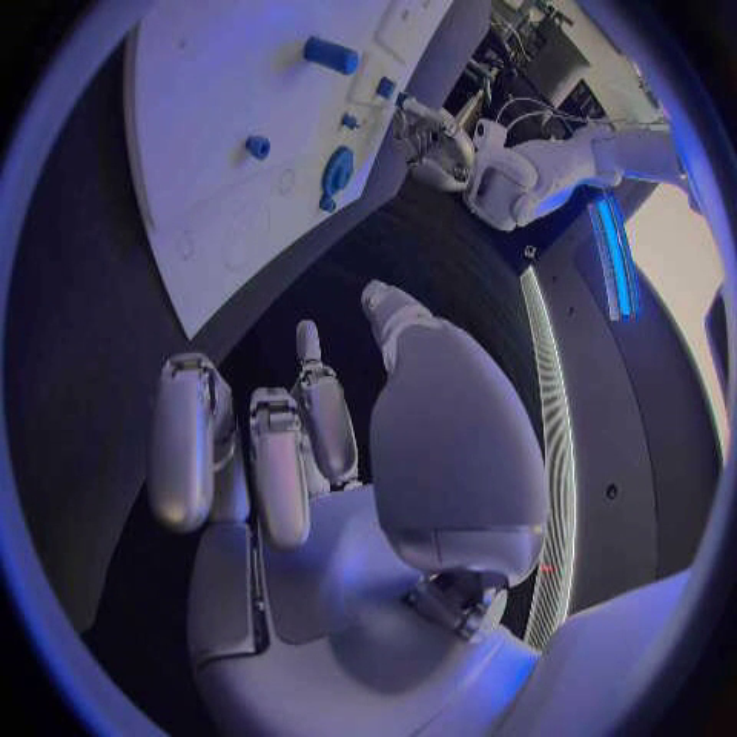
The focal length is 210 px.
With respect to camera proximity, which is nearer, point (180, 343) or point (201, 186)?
point (201, 186)

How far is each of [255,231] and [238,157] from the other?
82 millimetres

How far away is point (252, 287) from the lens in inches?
10.02

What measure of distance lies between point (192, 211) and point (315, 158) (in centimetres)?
15.4

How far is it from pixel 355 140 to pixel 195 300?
269 mm

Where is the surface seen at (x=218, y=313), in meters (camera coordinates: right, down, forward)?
(-0.172, -0.053, 0.211)

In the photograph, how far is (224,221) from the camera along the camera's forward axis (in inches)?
5.35

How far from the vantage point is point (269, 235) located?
0.21 metres

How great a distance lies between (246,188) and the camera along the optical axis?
0.13 metres

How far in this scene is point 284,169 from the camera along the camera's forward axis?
16.1 cm

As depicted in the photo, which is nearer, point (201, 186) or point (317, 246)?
point (201, 186)

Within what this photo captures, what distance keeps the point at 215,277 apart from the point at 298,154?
129 mm

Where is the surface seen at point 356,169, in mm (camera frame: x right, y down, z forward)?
(-9, -275, 295)

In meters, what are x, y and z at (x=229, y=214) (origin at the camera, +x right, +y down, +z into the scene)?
(-0.112, -0.105, 0.135)

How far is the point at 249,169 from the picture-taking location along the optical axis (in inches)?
4.84

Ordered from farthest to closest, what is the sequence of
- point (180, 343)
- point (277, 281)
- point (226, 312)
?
1. point (277, 281)
2. point (226, 312)
3. point (180, 343)

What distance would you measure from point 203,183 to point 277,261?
0.618ft

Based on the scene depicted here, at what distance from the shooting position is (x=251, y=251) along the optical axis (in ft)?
0.64

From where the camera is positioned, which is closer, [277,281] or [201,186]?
[201,186]

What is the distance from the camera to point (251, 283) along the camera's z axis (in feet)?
0.80

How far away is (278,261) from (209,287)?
0.444 feet

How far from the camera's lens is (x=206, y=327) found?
19.9 centimetres

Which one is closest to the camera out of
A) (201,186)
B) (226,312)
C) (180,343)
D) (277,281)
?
(201,186)
